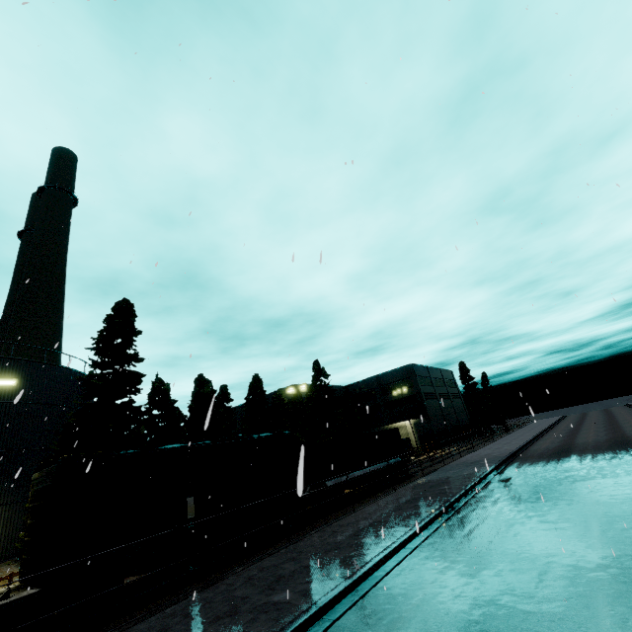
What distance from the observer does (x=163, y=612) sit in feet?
31.8

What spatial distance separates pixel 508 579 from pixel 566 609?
1.79 m

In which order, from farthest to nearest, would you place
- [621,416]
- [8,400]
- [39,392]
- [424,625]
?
[621,416], [39,392], [8,400], [424,625]

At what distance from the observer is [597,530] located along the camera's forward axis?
9.67m

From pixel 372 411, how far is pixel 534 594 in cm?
5821

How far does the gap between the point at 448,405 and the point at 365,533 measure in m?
60.6

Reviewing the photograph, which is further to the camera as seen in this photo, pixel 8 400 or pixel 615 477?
pixel 8 400

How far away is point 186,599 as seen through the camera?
10344 mm

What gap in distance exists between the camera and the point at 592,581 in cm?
715

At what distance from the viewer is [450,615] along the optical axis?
275 inches

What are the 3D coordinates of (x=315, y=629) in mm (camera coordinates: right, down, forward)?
(-12, 7356, 7414)

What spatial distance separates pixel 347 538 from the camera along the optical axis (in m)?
13.4

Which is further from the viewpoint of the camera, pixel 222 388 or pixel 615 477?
pixel 222 388

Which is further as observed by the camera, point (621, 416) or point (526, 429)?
point (526, 429)

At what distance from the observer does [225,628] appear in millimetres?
7922

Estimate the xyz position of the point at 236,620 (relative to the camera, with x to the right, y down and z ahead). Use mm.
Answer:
(-2066, 7916, 8211)

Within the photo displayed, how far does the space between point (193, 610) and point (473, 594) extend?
792cm

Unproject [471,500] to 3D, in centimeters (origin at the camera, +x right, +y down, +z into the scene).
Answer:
(811, 960, 1647)

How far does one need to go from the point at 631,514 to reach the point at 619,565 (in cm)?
416

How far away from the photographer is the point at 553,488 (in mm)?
15438

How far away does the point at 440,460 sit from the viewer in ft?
109

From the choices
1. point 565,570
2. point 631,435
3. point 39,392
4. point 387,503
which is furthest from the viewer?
point 631,435

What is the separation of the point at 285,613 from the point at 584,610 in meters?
6.55
